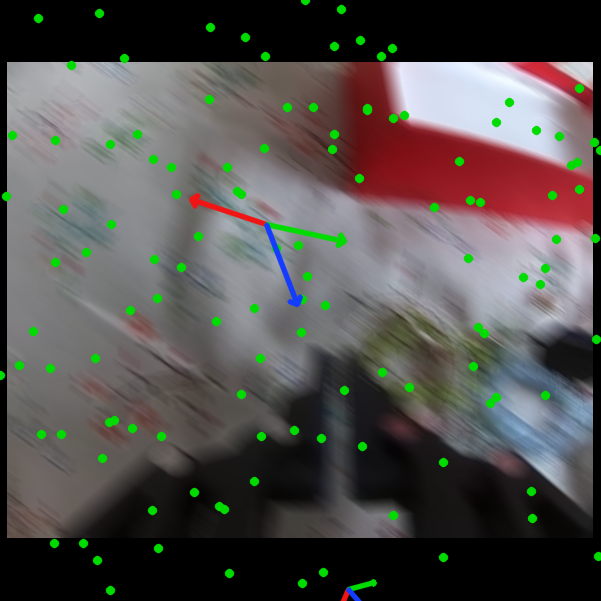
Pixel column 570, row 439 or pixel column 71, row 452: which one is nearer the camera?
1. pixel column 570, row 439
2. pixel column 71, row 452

2

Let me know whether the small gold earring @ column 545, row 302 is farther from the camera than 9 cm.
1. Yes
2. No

1

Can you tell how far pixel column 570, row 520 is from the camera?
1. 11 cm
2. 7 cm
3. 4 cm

3

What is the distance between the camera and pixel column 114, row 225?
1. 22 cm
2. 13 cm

2

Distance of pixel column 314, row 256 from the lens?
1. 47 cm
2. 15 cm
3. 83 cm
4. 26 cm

2

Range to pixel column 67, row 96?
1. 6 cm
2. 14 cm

2

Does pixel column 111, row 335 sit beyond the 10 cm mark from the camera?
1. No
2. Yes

2

